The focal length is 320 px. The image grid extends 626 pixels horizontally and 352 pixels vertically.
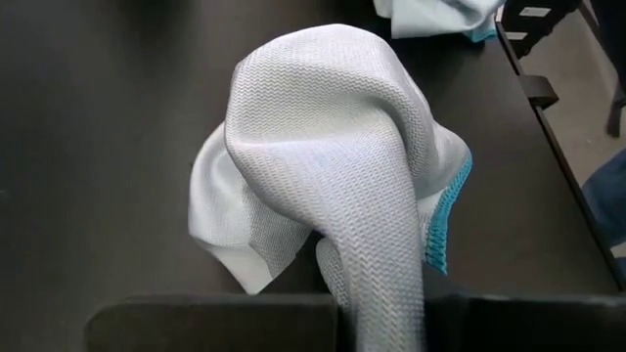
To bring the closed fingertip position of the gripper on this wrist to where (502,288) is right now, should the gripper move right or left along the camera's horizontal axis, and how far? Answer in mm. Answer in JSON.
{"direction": "right", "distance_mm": 118}

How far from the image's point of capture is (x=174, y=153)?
214 millimetres

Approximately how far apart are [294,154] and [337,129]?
13 mm

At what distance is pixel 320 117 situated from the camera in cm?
7.8

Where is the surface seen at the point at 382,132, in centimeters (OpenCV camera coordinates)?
(1.6, -1.1, 7.6)

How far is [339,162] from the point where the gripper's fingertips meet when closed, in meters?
0.044

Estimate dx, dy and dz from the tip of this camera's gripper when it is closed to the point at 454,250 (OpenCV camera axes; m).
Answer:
(0.086, 0.031, 0.110)

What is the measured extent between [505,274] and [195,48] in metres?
0.287

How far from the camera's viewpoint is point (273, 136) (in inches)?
3.05

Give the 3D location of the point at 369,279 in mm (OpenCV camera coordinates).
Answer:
(10, 19, 59)

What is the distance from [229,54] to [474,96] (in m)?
0.215

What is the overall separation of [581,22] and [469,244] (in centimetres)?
229.5

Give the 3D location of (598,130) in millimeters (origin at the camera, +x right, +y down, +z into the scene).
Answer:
(1333, -230, 1479)

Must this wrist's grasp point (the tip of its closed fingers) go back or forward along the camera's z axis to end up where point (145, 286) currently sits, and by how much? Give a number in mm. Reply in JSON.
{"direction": "forward", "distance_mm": 70}

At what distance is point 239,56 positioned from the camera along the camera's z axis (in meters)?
0.256

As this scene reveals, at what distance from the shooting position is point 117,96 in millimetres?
224

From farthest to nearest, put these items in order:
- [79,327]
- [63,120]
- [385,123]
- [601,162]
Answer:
[601,162] > [63,120] > [79,327] > [385,123]

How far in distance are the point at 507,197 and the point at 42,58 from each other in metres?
0.362

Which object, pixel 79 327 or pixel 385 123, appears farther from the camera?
pixel 79 327

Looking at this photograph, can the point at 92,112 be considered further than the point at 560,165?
No

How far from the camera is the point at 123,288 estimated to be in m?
0.177

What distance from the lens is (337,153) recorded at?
7.4 centimetres

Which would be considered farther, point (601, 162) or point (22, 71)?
point (601, 162)

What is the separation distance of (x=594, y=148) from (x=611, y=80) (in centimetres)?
49.4

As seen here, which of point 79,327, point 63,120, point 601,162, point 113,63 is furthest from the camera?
point 601,162

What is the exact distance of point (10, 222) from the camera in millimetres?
181

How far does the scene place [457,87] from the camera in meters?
0.283
